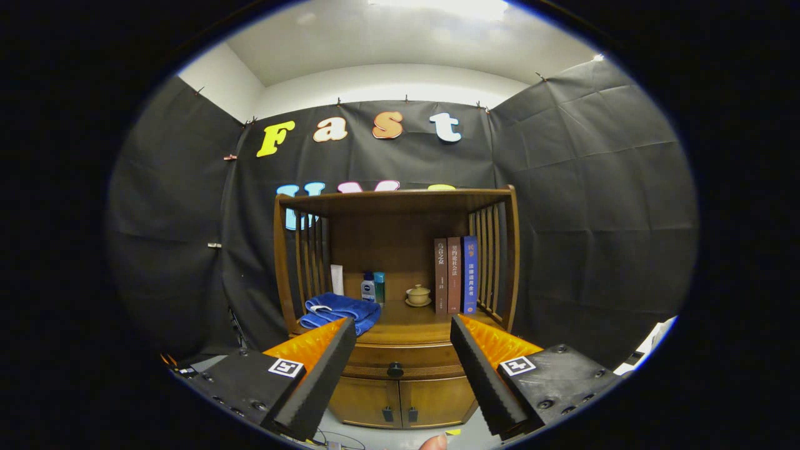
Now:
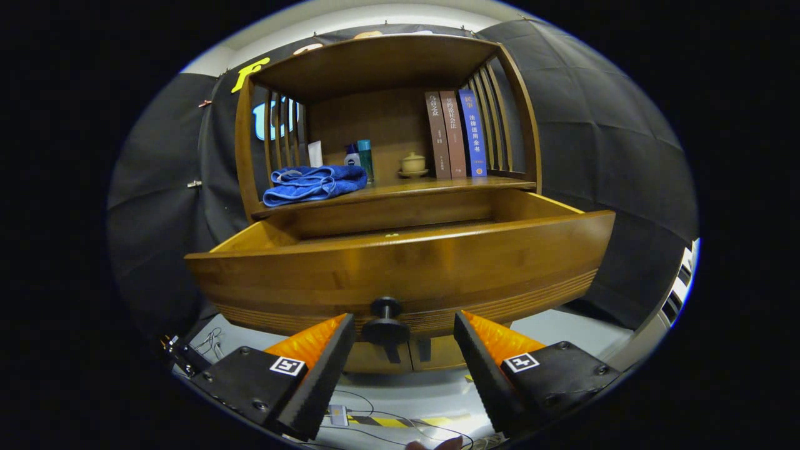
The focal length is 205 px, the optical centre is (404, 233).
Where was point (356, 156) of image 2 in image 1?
[371, 283]
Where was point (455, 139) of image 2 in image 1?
[455, 285]
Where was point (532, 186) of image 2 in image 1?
hidden
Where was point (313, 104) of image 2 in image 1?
[335, 217]
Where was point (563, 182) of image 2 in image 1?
[552, 290]
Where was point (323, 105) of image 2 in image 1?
[345, 221]
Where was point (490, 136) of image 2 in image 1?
[484, 277]
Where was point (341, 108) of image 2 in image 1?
[361, 230]
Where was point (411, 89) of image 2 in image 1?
[423, 215]
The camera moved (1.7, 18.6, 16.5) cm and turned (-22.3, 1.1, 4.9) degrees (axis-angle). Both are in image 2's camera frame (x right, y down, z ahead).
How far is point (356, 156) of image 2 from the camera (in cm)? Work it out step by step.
Match in image 1: (371, 283)
Lens distortion: too large to triangulate
Depth by eye ≈ 53.5 cm
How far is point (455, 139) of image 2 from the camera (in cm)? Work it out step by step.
Match in image 1: (455, 285)
Lens distortion: too large to triangulate
Depth by eye ≈ 43.1 cm
